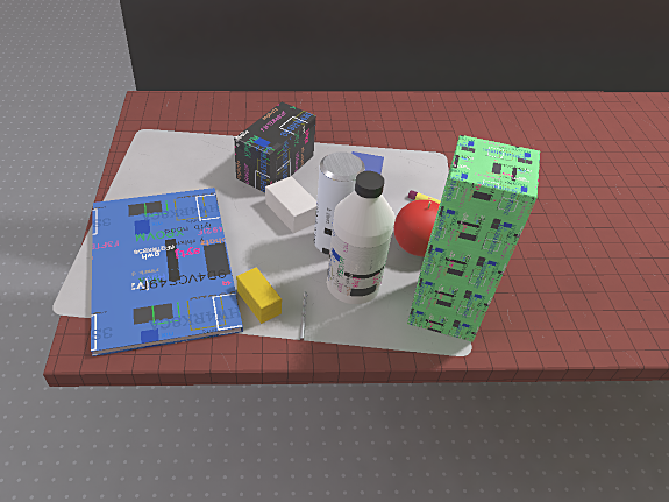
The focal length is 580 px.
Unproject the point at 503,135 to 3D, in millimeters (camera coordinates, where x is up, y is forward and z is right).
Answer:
(188, 979, 273)

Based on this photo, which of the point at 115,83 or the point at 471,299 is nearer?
the point at 471,299

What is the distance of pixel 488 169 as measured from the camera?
0.550 meters

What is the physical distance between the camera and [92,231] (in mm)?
745

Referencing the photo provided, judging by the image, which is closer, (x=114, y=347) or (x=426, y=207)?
(x=114, y=347)

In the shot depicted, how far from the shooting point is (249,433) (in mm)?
1308

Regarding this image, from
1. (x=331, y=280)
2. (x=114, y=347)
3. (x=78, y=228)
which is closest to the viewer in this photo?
(x=114, y=347)

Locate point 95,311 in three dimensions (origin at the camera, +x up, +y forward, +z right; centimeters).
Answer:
(-7.1, 65.8, -27.8)

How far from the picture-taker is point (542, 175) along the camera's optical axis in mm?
914

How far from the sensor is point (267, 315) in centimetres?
67.3

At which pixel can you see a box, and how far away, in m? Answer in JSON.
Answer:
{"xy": [291, 204], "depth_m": 0.778}

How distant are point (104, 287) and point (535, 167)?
19.50 inches

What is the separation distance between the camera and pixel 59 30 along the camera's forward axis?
251.7 cm

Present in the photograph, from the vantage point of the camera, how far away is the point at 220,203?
2.678 feet

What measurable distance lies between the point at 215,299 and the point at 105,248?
170mm

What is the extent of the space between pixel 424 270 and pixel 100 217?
0.437 metres

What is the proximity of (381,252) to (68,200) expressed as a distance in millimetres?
1442

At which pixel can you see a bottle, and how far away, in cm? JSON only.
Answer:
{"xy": [360, 241], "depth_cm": 63.4}

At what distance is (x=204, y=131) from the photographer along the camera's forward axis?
3.055 feet
